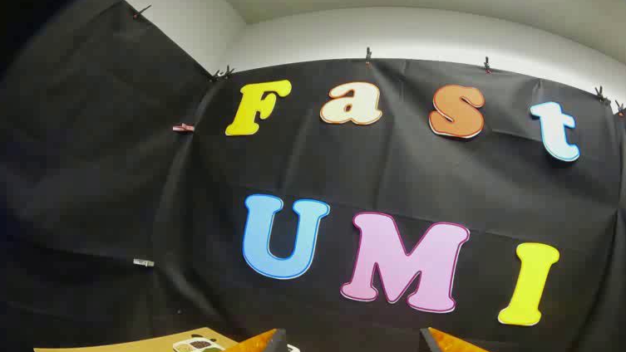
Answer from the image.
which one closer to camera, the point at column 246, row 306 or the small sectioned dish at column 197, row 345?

small sectioned dish at column 197, row 345

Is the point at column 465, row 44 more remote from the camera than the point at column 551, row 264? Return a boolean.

true

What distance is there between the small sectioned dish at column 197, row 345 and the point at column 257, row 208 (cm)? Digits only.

62.5

